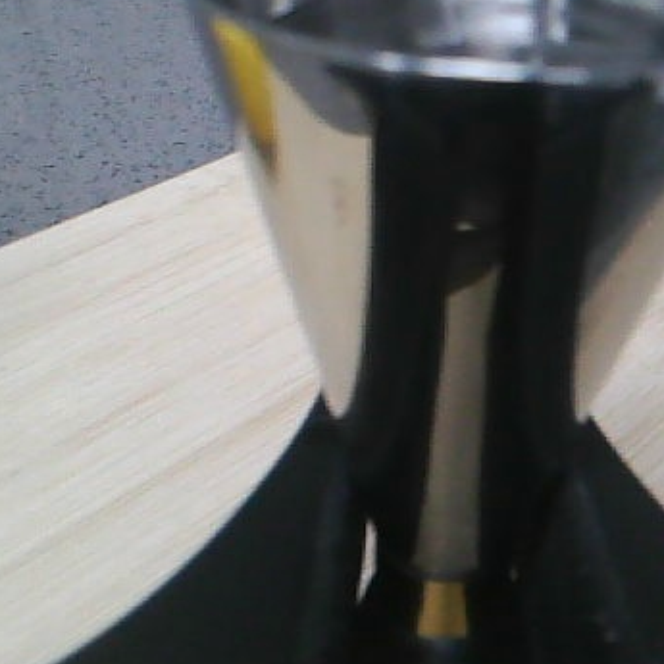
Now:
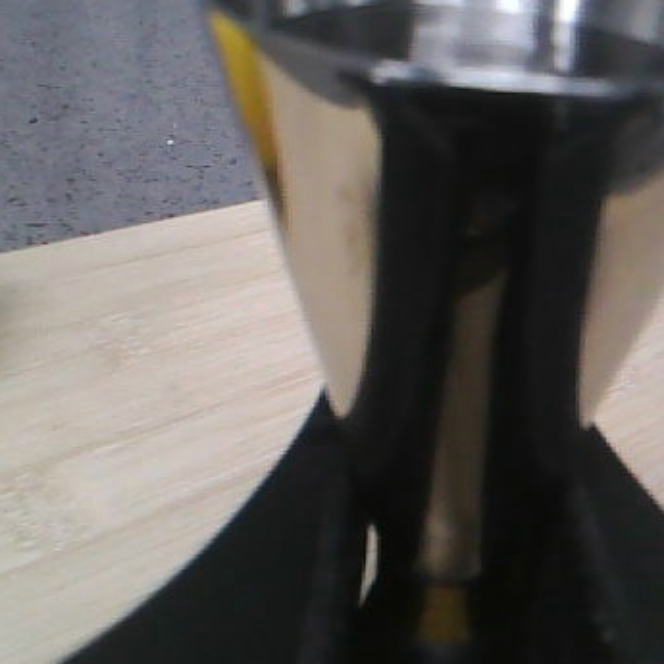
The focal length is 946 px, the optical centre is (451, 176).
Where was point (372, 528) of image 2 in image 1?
on the gripper
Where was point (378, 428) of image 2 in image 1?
on the gripper
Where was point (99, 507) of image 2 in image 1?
out of view
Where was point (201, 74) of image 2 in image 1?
[52, 51]
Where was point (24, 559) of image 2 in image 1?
out of view
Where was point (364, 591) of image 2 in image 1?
on the gripper
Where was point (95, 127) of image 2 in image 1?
out of view
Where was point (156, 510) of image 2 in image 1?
out of view
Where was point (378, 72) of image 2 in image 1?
moved
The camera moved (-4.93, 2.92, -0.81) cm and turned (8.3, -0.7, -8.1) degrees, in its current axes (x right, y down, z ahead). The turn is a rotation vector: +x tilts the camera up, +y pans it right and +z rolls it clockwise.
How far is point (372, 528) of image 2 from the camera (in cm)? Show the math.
In image 1: it moves with the camera, so can't triangulate
Depth by eye: about 8.2 cm
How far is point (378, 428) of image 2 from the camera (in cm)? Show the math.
In image 1: it moves with the camera, so can't triangulate
Depth by eye: about 7.6 cm
